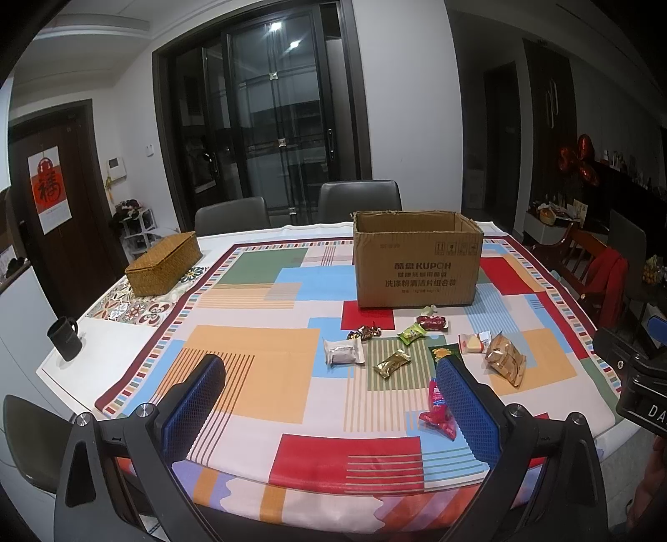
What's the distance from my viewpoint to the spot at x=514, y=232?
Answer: 2.40 m
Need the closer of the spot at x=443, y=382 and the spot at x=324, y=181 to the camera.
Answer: The spot at x=443, y=382
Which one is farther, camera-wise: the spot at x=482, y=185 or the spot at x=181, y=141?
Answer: The spot at x=482, y=185
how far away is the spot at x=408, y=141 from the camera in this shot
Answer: 1.33 m
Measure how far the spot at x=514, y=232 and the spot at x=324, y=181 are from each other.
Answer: 2.31 m
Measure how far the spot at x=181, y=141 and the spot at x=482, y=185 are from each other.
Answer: 3.72 m
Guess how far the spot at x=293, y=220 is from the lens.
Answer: 1.85 m
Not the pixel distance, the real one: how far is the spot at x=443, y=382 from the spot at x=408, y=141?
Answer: 1.58 m
